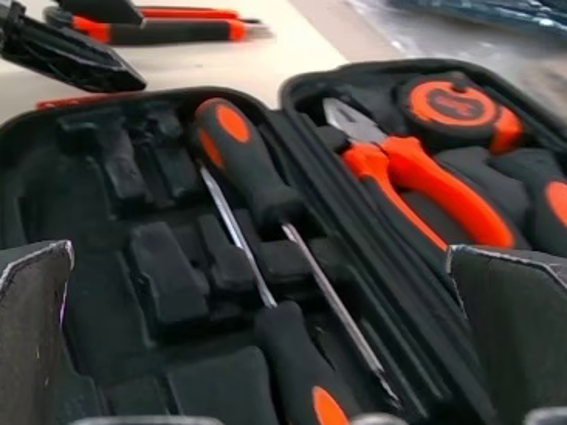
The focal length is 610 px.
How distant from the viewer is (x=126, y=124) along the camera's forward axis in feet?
1.015

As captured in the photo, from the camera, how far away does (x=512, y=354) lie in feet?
0.283

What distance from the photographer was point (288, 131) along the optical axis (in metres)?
0.312

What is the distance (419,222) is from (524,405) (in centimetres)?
18.4

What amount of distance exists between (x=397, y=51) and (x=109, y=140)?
9.82 inches

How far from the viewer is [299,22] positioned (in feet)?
1.580

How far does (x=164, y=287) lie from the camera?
0.747ft

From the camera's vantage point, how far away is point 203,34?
1.431 ft

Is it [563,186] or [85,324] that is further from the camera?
[563,186]

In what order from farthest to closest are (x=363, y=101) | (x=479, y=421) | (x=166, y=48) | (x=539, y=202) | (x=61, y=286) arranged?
(x=166, y=48)
(x=363, y=101)
(x=539, y=202)
(x=479, y=421)
(x=61, y=286)

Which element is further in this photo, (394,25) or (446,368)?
(394,25)

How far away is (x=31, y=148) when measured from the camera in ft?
0.941

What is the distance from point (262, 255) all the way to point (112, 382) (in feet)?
0.258

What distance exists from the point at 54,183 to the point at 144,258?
0.076 metres

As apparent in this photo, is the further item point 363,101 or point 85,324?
point 363,101

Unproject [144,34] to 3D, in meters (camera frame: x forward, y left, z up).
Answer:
(0.419, 0.095, 0.122)

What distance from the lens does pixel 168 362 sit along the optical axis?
216mm

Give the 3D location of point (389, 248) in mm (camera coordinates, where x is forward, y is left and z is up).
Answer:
(252, -42, -15)

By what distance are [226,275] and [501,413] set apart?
15.5cm

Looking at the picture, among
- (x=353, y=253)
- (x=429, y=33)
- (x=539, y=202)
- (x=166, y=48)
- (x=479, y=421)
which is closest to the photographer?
(x=479, y=421)

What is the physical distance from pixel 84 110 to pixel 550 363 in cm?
27.2

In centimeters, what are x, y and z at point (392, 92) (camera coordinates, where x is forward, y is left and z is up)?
(36.4, -6.2, 6.9)

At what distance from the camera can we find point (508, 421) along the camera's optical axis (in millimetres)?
87
